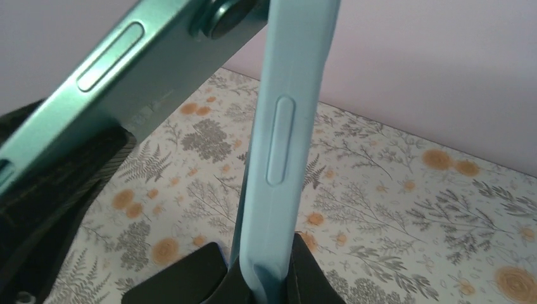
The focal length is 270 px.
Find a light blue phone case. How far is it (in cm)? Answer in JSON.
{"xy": [303, 19], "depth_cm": 5.2}
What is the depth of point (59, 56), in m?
0.543
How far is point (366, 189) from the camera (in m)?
0.405
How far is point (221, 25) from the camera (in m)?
0.070
